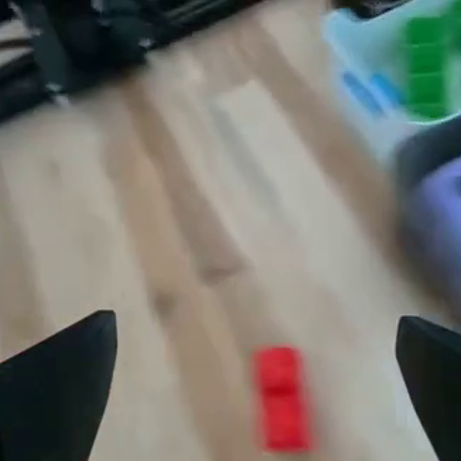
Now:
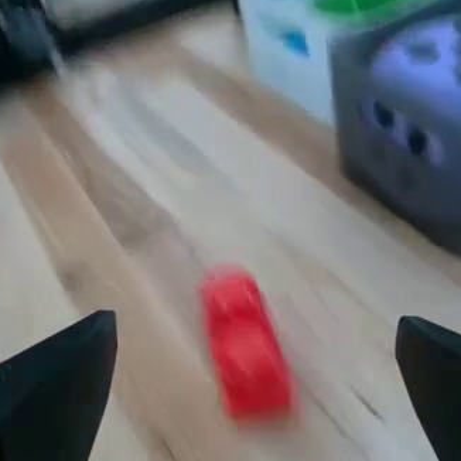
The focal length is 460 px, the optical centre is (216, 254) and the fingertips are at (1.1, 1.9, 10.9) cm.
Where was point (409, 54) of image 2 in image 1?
[457, 181]
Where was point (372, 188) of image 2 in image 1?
[416, 262]
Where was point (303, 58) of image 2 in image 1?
[372, 115]
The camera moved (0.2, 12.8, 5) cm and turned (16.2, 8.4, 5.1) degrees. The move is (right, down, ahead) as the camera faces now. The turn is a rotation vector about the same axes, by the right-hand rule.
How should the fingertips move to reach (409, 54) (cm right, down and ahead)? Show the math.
In image 1: (457, 181)
Lens distortion: small
With the camera's turn undone = (457, 181) rotated by (-16.2, -8.4, -5.1) degrees = (373, 296)
Shift in y = 296 − 54 = 242 px
Pixels from centre = 296 − 254 = 42 px
Depth = (focal length × move down − pixels from centre × move ahead) ÷ shift = (460 × 12.8 − 42 × 5) ÷ 242 = (5888 − 210) ÷ 242 = 5678 ÷ 242 = 23.5 cm
Right of the camera ≈ 10.0 cm
Down from the camera ≈ -10.3 cm
Offset = (right, down, depth) − fingertips = (10.0, -10.3, 23.5) − (1.1, 1.9, 10.9) = (8.9, -12.2, 12.6) cm
If I closed now, would that point be between the fingertips? no
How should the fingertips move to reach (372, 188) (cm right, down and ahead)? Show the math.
In image 1: (416, 262)
Lens distortion: small
With the camera's turn undone = (416, 262) rotated by (-16.2, -8.4, -5.1) degrees = (352, 377)
Shift in y = 377 − 188 = 189 px
Pixels from centre = 377 − 254 = 123 px
Depth = (focal length × move down − pixels from centre × move ahead) ÷ shift = (460 × 12.8 − 123 × 5) ÷ 189 = (5888 − 615) ÷ 189 = 5273 ÷ 189 = 27.9 cm
Right of the camera = (x − centre x) × depth ÷ focal length = (372 − 216) × 27.9 ÷ 460 = 9.5 cm
Down from the camera = (y − centre y) × depth ÷ focal length = (188 − 254) × 27.9 ÷ 460 = -4.0 cm
Offset = (right, down, depth) − fingertips = (9.5, -4.0, 27.9) − (1.1, 1.9, 10.9) = (8.4, -5.9, 17.0) cm
If I closed now, would that point be between the fingertips? no
